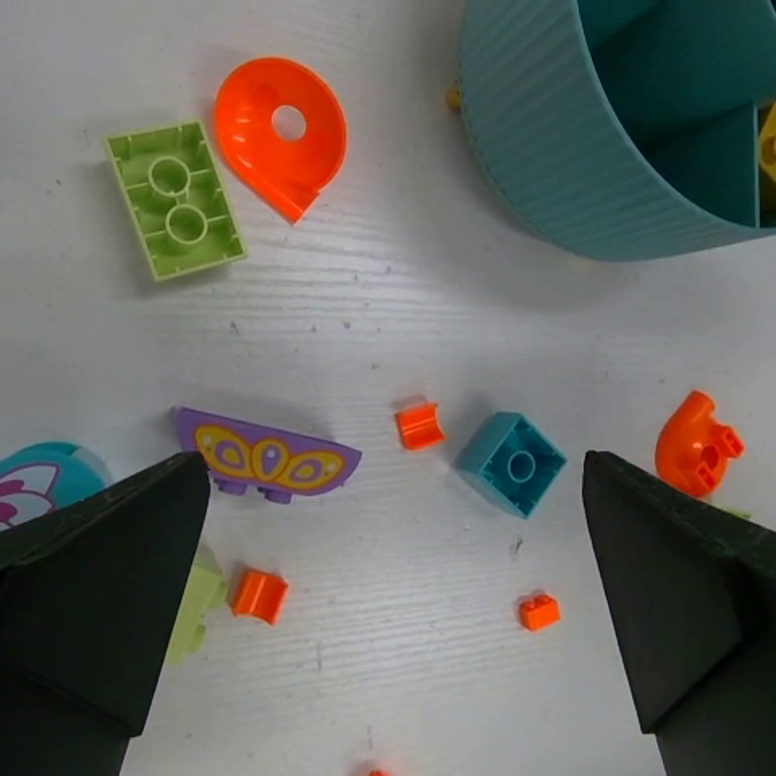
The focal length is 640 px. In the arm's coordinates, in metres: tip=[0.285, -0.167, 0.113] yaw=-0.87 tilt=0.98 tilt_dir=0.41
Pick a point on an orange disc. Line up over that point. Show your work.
Orange disc: pixel (286, 170)
Where the gripper would land: (315, 450)
Error right in the picture ≈ -0.007 m
Error up in the picture ≈ 0.102 m
Picture right, in the arm's axes = (cos(yaw), sin(yaw)) = (cos(-0.87), sin(-0.87)) = (0.645, -0.764)
Picture up, in the arm's axes = (-sin(yaw), cos(yaw)) = (0.764, 0.645)
Move = error right × picture right + error up × picture up = -0.007 × (0.645, -0.764) + 0.102 × (0.764, 0.645) = (0.073, 0.071) m
Goal = tip + move = (0.285, -0.167) + (0.073, 0.071) = (0.358, -0.096) m
Length of the move = √(0.073² + 0.071²) = 0.102 m
Lined up already (within 0.02 m)? 0.102 ≥ 0.02, so no
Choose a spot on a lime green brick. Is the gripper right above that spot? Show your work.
Lime green brick: pixel (164, 168)
Where the gripper would land: (315, 450)
Error right in the picture ≈ -0.049 m
Error up in the picture ≈ 0.094 m
Picture right, in the arm's axes = (cos(yaw), sin(yaw)) = (cos(-0.87), sin(-0.87)) = (0.645, -0.764)
Picture up, in the arm's axes = (-sin(yaw), cos(yaw)) = (0.764, 0.645)
Move = error right × picture right + error up × picture up = -0.049 × (0.645, -0.764) + 0.094 × (0.764, 0.645) = (0.040, 0.098) m
Goal = tip + move = (0.285, -0.167) + (0.040, 0.098) = (0.325, -0.069) m
Length of the move = √(0.040² + 0.098²) = 0.106 m
Lined up (within 0.02 m)? 0.106 ≥ 0.02, so no
